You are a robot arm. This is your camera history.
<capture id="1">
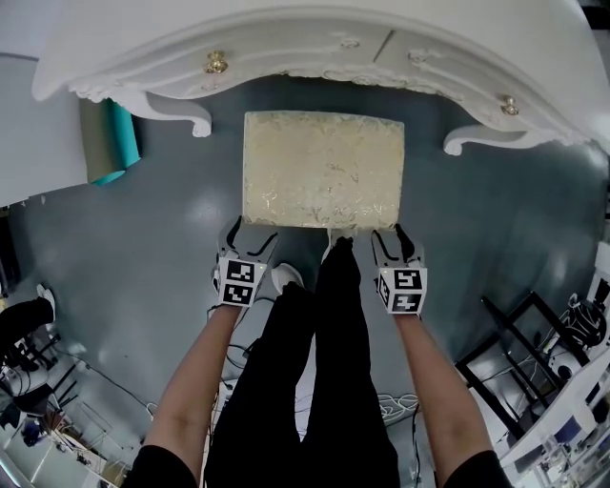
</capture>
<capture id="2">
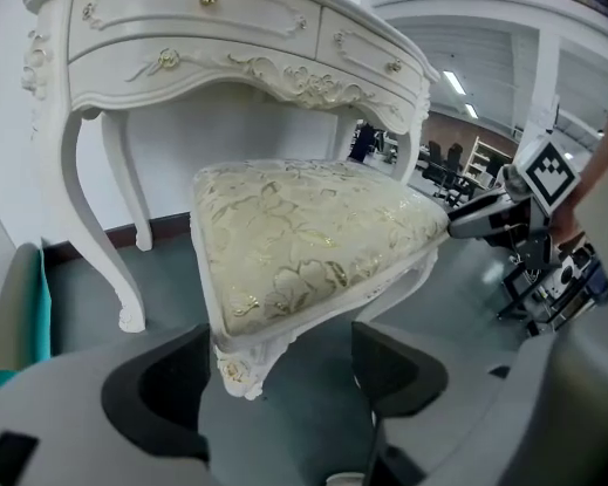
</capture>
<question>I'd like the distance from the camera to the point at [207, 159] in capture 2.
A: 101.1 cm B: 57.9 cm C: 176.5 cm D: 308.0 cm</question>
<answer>B</answer>
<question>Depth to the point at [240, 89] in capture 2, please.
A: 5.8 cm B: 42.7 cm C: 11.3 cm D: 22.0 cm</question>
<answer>B</answer>
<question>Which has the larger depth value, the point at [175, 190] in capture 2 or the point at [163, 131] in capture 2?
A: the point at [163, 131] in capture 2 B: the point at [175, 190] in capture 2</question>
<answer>B</answer>
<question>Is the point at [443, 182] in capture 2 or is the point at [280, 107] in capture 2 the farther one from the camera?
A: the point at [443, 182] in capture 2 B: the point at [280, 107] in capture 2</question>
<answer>A</answer>
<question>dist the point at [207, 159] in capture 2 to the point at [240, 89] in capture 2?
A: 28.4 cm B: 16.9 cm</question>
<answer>A</answer>
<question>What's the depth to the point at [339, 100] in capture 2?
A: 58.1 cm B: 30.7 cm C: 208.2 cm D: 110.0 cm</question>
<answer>B</answer>
